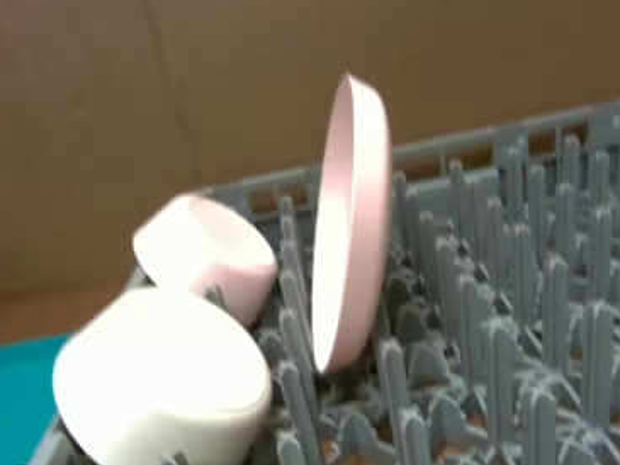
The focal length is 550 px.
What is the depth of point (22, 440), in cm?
42.2
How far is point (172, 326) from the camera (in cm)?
29.5
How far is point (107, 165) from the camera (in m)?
0.589
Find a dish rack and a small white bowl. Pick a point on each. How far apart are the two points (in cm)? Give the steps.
Dish rack: pixel (607, 333), depth ≈ 27.2 cm
Small white bowl: pixel (162, 369), depth ≈ 26.7 cm
Gap in the image plane ≈ 22.0 cm
Depth gap = 27.2 - 26.7 = 0.5 cm
Straight-line distance = sqrt(gap in the image plane^2 + depth gap^2) = sqrt(22.0^2 + 0.5^2) = 22.0 cm
